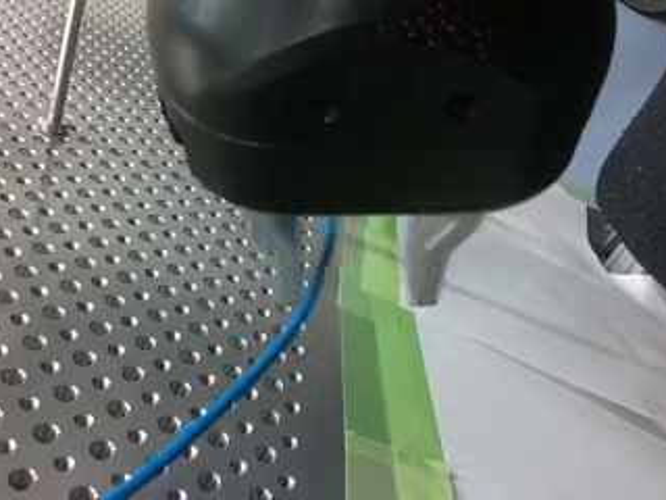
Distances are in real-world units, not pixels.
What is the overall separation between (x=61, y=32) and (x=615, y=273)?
607mm

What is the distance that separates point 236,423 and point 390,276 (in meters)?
0.185

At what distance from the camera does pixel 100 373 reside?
0.246 m

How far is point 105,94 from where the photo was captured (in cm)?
45.8

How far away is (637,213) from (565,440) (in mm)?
442

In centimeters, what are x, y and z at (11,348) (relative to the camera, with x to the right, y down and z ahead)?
(-12.3, 3.8, 23.8)

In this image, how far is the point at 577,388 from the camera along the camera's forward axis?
1.329ft

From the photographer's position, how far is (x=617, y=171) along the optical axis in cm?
78.5

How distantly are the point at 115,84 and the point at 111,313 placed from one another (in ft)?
0.869

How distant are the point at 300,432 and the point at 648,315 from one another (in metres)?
0.458

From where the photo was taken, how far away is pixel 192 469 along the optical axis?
22.8 cm

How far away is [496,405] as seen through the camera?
34.9 centimetres

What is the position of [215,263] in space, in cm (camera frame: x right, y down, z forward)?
(-6.5, 0.7, 34.6)

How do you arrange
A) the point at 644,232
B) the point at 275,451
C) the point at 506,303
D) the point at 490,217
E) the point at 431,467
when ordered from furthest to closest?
the point at 644,232 → the point at 490,217 → the point at 506,303 → the point at 431,467 → the point at 275,451

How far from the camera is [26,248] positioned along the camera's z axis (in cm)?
28.7

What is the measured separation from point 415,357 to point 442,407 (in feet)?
0.113

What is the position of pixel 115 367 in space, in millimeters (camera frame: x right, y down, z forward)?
(-88, 48, 252)

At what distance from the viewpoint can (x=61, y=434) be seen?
217mm

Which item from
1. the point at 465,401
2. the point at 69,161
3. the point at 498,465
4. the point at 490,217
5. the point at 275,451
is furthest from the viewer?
the point at 490,217

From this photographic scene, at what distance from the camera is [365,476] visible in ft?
0.858

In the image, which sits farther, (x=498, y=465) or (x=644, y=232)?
(x=644, y=232)

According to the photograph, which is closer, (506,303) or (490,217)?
(506,303)

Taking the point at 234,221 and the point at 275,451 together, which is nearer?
the point at 275,451
